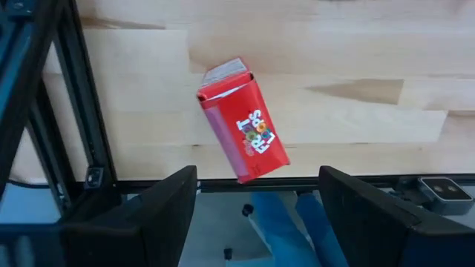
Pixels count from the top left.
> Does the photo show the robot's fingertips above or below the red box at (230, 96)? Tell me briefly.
In the photo, the robot's fingertips are below the red box at (230, 96).
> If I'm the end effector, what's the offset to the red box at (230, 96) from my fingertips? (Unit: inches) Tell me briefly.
0.6 inches to the left, 1.1 inches up and 2.1 inches forward, relative to the hand.
